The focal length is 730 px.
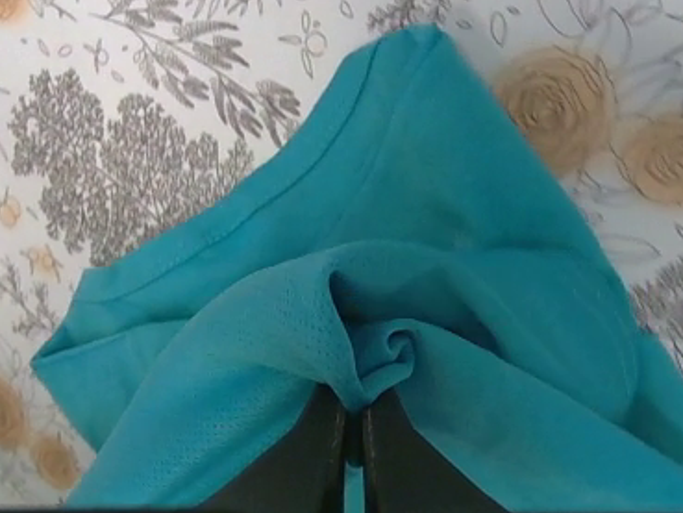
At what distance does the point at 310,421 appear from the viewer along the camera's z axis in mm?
110

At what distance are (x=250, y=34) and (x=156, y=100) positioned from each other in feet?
0.165

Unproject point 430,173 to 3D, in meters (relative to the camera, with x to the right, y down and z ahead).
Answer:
(0.029, -0.027, 0.235)

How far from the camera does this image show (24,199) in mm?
333

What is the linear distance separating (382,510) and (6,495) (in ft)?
1.193

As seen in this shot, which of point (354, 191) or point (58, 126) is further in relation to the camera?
point (58, 126)

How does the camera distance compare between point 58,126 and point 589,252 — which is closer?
point 589,252

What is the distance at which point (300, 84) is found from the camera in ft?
0.865

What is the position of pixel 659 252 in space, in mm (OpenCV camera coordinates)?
(98, -1, 221)

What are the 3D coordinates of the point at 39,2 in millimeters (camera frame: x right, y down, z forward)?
(-125, -105, 309)

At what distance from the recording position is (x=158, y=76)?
290mm

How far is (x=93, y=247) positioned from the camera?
1.050ft

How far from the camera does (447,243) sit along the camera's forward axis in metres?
0.238

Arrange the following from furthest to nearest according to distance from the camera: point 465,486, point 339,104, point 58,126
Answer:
point 58,126
point 339,104
point 465,486

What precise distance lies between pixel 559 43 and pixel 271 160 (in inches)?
4.16

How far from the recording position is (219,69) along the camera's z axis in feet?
0.909

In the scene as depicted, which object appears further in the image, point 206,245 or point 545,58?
point 206,245

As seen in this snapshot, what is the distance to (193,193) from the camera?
0.292 metres

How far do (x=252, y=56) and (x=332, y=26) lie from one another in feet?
0.110

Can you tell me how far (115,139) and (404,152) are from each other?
0.132m

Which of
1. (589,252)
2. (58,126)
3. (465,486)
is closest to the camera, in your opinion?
(465,486)

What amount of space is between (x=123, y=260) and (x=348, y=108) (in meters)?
0.120

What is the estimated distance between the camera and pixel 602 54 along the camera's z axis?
0.219 meters
